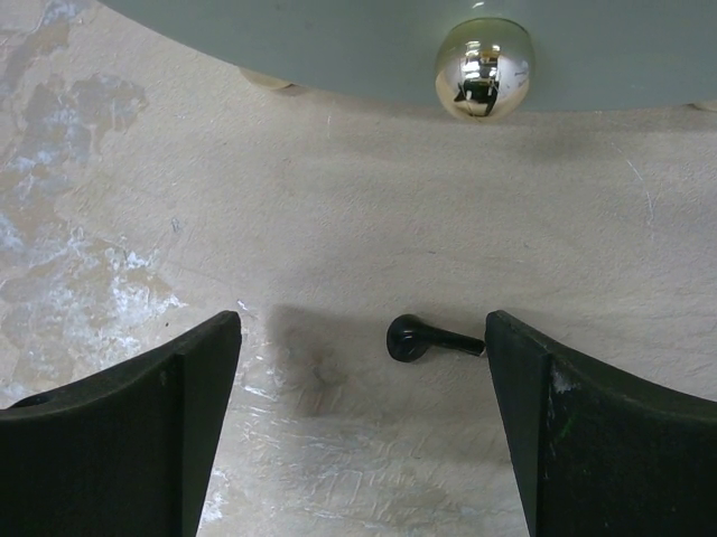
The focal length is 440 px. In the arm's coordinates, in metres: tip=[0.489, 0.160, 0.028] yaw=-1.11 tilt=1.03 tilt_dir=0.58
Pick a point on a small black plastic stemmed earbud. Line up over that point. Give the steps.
Small black plastic stemmed earbud: at (409, 338)
Going straight down, the gripper lands at: (368, 321)
Gap right in the image ≈ 0.015 m
Gap up in the image ≈ -0.006 m
Image right, in the arm's axes = (cos(yaw), sin(yaw)) = (cos(-1.11), sin(-1.11)) = (0.445, -0.896)
Image up, in the arm's axes = (-sin(yaw), cos(yaw)) = (0.896, 0.445)
Move = gap right * image right + gap up * image up = 0.015 * (0.445, -0.896) + (-0.006) * (0.896, 0.445) = (0.001, -0.016) m
Goal = tip + move = (0.489, 0.160) + (0.001, -0.016) = (0.490, 0.144) m
Length of the move = sqrt(0.001^2 + (-0.016)^2) = 0.016 m
Already lined up (within 0.02 m)? 0.016 < 0.02, so yes
